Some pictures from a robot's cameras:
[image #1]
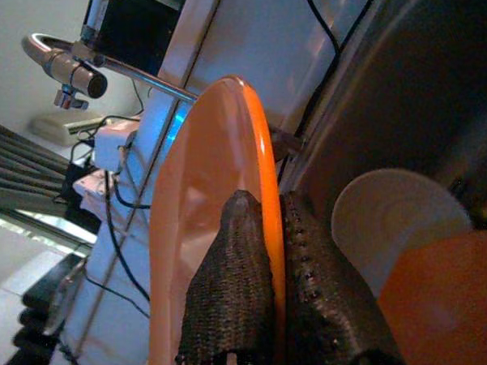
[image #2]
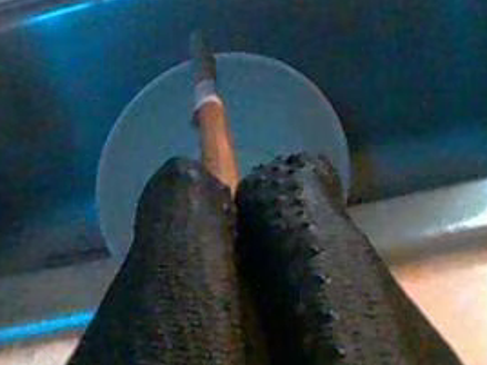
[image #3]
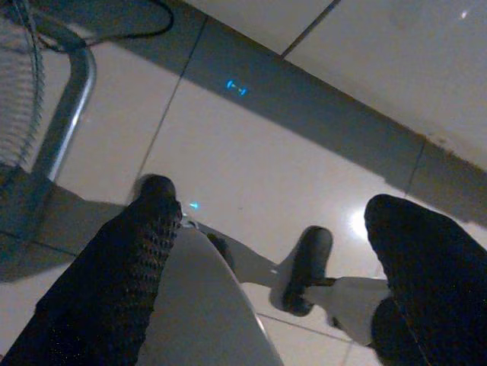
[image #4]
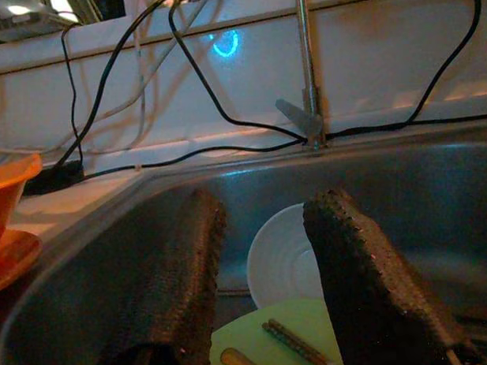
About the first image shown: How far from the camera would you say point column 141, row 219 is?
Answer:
~0.536 m
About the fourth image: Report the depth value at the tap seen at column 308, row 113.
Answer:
~0.447 m
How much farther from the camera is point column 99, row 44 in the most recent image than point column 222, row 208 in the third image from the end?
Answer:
0.402 m
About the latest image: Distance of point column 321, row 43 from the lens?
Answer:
~0.481 m
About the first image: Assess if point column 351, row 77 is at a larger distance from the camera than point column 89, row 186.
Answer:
no
